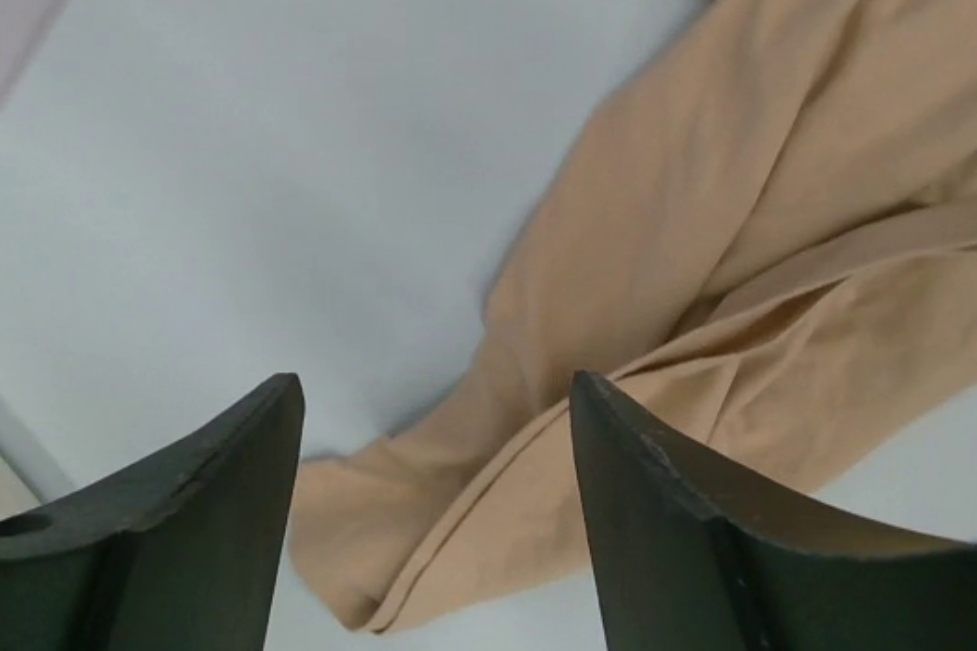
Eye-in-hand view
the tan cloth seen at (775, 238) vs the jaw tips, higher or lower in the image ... higher
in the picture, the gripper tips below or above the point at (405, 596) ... above
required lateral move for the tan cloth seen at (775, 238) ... right
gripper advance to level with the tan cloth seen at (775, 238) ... 14.2 cm
